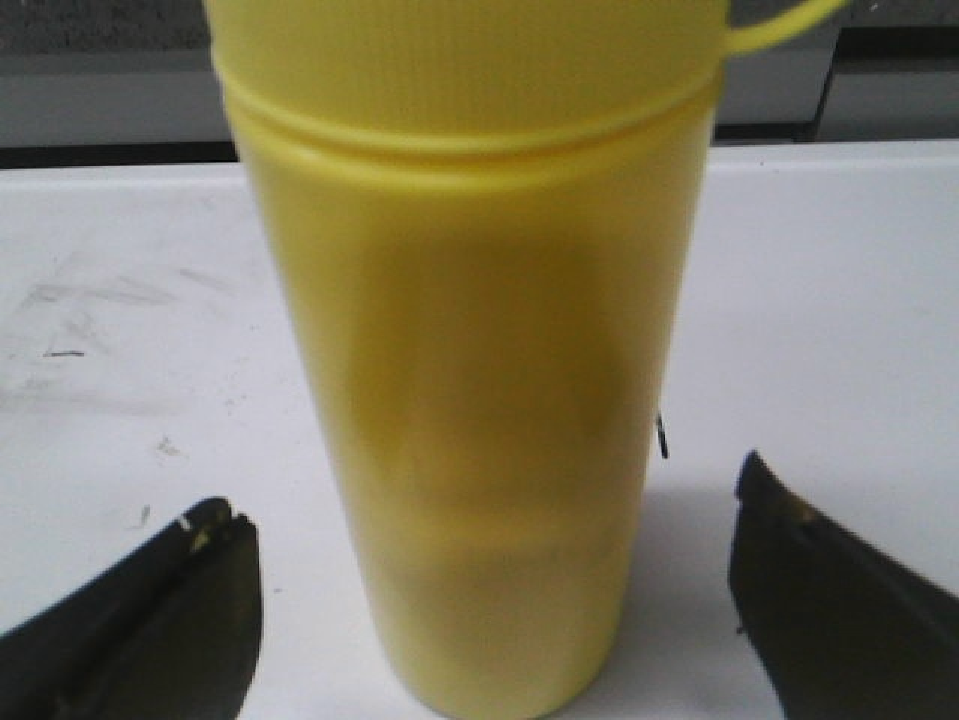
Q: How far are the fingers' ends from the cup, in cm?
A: About 6 centimeters
